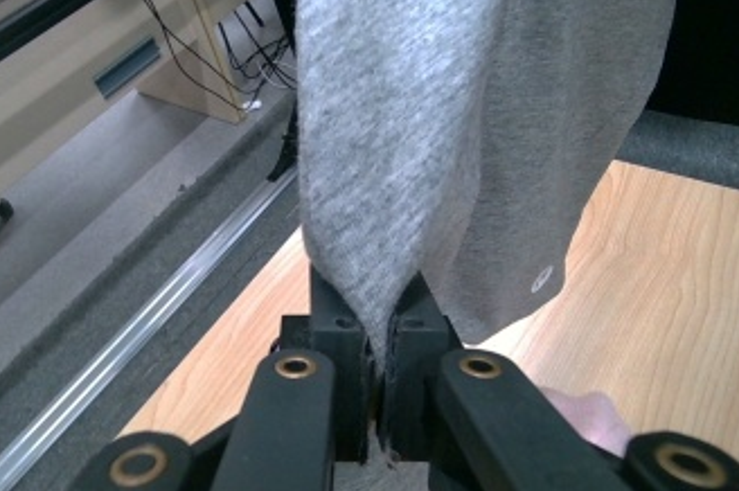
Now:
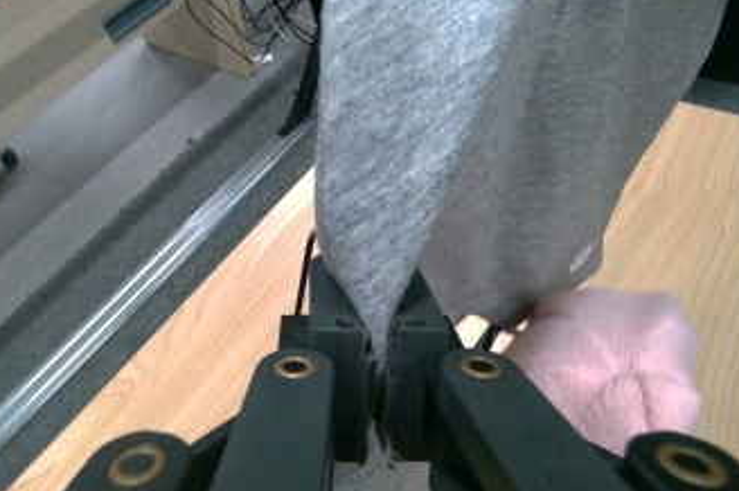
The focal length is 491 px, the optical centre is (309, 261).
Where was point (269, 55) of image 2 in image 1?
[257, 101]
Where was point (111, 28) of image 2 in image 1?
[102, 85]
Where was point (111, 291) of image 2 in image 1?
[105, 341]
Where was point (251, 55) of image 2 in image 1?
[239, 102]
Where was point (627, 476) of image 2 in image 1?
on the gripper
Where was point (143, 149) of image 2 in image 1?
[136, 197]
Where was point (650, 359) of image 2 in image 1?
hidden
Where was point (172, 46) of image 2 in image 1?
[164, 95]
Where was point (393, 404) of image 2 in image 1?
on the gripper
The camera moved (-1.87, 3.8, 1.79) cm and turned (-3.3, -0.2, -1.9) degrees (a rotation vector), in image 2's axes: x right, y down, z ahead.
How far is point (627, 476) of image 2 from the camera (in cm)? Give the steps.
Same point in image 1: it moves with the camera, so can't triangulate
Depth by eye: about 5.5 cm
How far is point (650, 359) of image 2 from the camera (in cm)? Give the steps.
Same point in image 1: hidden, so can't triangulate
Depth by eye: about 14.9 cm
